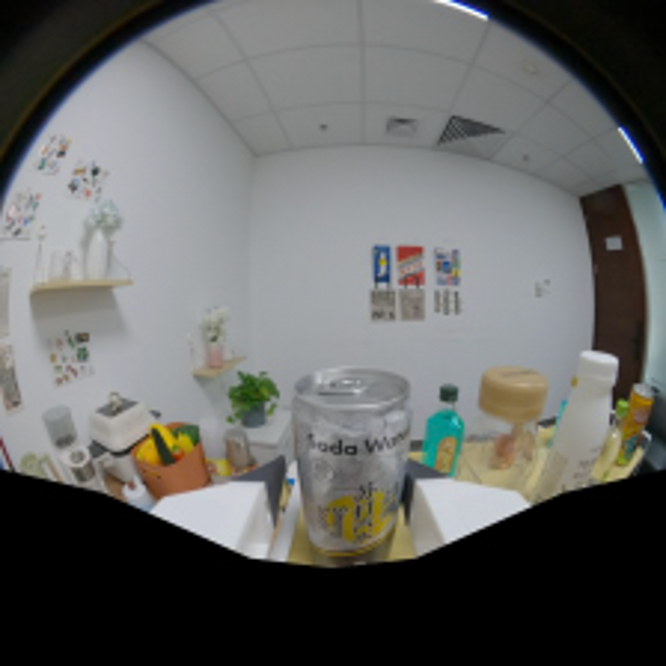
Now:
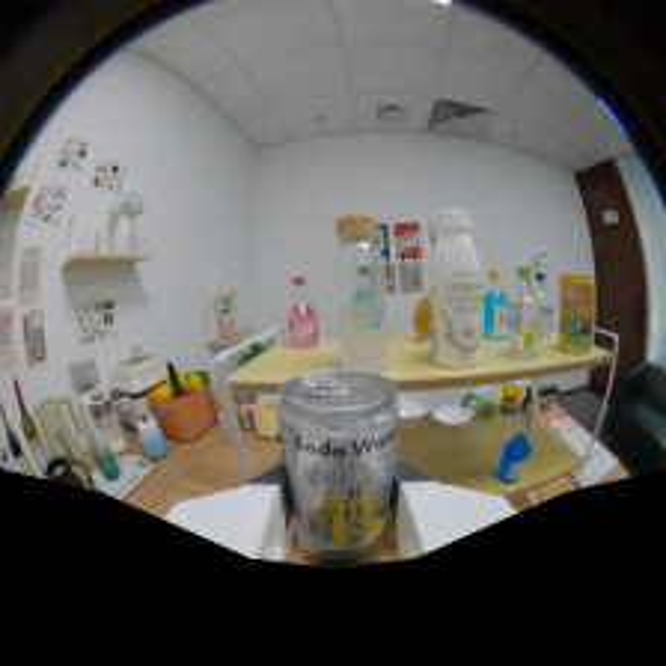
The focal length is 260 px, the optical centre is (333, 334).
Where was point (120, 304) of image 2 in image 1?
[95, 337]
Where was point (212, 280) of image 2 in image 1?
[200, 304]
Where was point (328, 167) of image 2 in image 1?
[330, 182]
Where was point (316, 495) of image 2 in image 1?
moved
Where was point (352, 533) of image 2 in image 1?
moved
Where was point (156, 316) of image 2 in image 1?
[136, 349]
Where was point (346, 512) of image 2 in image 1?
moved
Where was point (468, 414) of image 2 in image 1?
hidden
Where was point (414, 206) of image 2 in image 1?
[419, 229]
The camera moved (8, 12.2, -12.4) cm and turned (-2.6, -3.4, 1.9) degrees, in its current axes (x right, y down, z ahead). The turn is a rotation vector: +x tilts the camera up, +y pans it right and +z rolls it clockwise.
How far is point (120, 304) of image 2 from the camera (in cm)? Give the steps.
In image 1: (95, 337)
Lens distortion: too large to triangulate
Estimated depth ~ 73.7 cm
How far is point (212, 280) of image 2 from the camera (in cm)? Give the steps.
In image 1: (200, 304)
Lens distortion: too large to triangulate
Estimated depth ~ 142.5 cm
